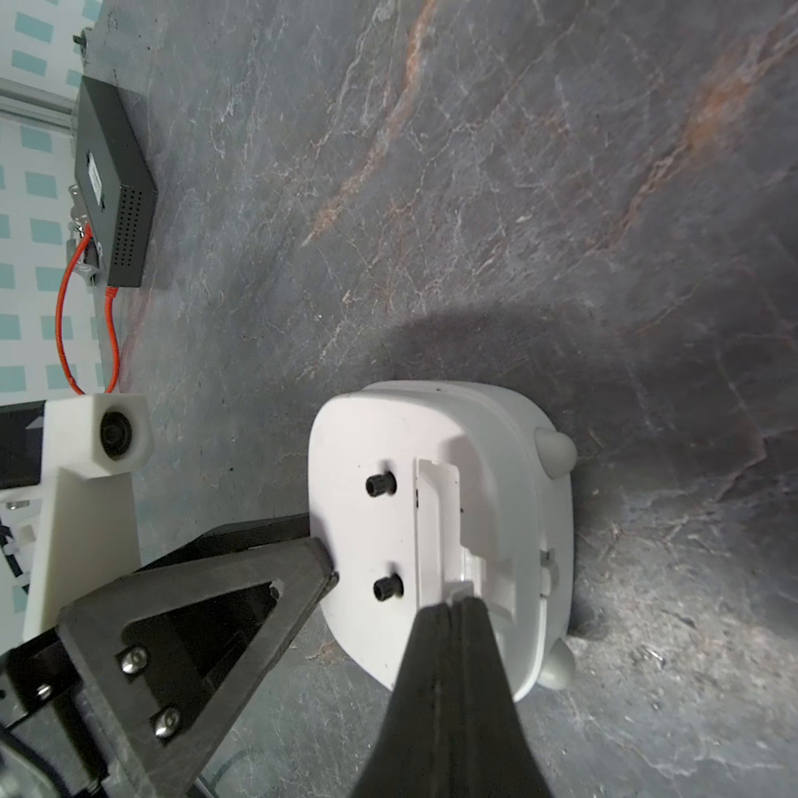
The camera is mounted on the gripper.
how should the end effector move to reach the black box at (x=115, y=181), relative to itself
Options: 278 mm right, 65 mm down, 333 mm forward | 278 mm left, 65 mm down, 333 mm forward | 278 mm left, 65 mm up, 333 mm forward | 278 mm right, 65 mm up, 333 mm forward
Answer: 278 mm left, 65 mm up, 333 mm forward
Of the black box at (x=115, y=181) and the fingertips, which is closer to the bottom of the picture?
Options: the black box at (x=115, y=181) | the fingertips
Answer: the fingertips
